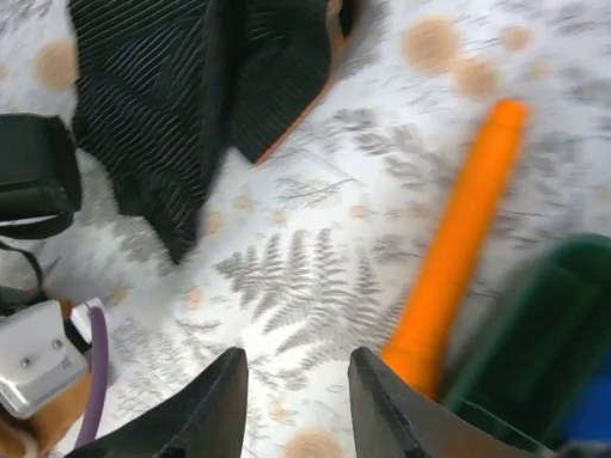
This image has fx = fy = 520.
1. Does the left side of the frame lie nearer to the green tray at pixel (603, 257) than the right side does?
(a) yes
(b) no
b
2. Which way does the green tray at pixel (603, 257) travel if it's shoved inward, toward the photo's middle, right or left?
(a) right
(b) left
b
